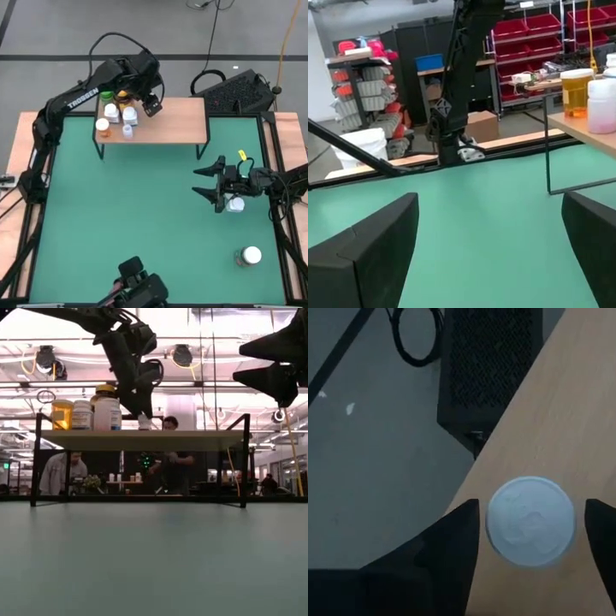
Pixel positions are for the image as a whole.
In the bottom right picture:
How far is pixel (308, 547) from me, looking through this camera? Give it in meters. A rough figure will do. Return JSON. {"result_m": 1.38}
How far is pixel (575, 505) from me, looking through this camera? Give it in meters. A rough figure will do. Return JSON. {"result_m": 0.16}
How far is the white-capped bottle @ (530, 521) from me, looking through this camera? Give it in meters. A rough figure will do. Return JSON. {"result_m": 0.10}
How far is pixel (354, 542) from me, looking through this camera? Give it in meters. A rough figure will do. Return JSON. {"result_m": 1.32}
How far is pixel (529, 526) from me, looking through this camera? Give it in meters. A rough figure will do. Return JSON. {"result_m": 0.10}
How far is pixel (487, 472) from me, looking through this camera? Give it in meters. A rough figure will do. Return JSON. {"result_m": 0.18}
